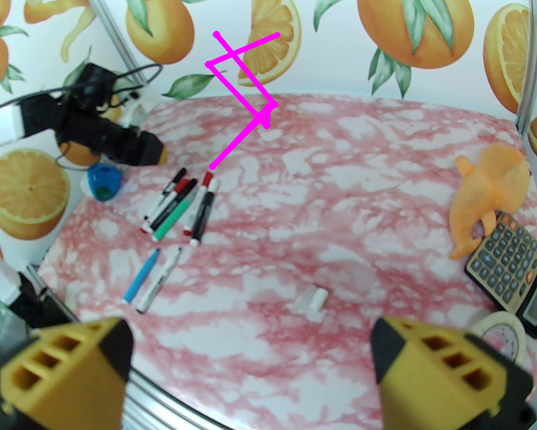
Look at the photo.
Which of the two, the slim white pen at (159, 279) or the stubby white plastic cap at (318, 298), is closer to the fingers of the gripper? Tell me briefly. That would be the stubby white plastic cap.
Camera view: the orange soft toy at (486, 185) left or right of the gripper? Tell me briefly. Easy: right.
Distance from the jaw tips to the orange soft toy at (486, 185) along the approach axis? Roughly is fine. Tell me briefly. 22 centimeters more.
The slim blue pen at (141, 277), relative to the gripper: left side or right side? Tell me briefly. Left!
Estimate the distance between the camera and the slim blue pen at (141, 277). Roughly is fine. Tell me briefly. I'd estimate 46 centimeters.
